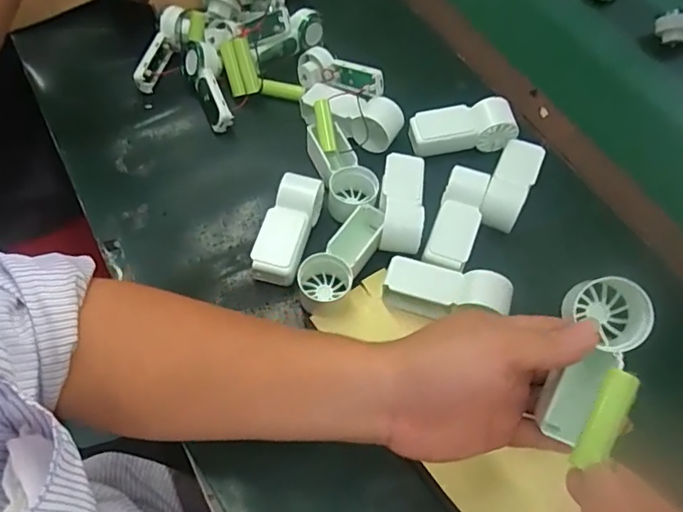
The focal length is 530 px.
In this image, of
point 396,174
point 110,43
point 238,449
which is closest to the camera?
point 238,449

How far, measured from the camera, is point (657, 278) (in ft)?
1.55

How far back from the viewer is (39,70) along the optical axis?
1.766 ft

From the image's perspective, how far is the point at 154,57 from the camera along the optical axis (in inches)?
20.03

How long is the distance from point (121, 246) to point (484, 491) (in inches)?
12.97

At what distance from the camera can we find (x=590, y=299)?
314mm

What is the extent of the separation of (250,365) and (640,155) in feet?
1.68

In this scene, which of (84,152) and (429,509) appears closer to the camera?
(429,509)

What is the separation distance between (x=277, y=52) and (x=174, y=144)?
5.38 inches

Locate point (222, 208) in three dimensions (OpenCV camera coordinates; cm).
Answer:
(-10.2, -4.1, 45.6)

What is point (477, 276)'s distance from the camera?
0.40m

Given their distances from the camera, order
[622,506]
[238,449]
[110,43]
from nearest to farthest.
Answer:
1. [622,506]
2. [238,449]
3. [110,43]

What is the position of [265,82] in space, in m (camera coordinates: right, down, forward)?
(-0.072, -0.165, 0.506)

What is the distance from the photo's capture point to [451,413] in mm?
269

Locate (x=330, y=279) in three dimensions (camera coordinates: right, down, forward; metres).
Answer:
(-0.009, 0.019, 0.422)

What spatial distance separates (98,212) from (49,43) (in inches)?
8.84

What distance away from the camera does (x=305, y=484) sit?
361 mm

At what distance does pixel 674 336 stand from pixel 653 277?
0.06 meters

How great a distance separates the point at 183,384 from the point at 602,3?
2.144 feet

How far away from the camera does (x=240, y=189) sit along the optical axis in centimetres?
46.3

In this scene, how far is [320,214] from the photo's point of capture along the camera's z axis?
455 mm

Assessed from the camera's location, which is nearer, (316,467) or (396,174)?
(316,467)

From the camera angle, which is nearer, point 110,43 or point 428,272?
point 428,272
